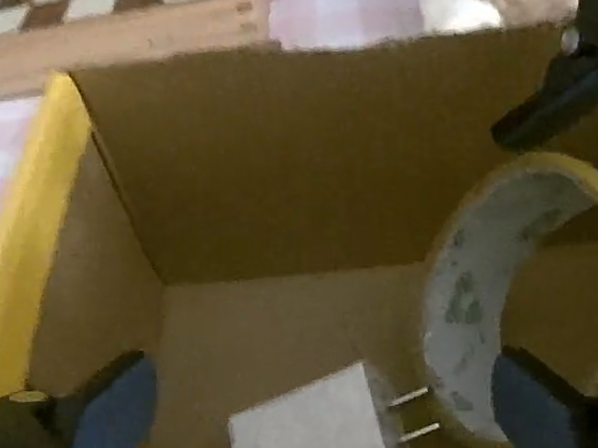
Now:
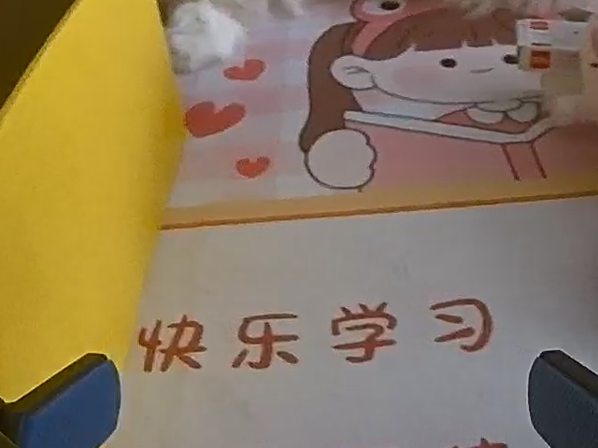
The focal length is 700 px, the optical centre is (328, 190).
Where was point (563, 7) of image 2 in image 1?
out of view
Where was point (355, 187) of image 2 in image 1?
out of view
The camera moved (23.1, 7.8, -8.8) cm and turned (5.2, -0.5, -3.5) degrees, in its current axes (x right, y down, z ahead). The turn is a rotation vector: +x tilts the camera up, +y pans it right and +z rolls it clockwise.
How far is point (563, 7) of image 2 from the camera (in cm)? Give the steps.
Match in image 1: out of view, so can't triangulate
Estimated depth ≈ 42.4 cm
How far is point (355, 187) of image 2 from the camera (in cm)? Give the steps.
Match in image 1: out of view, so can't triangulate
Estimated depth ≈ 31.6 cm
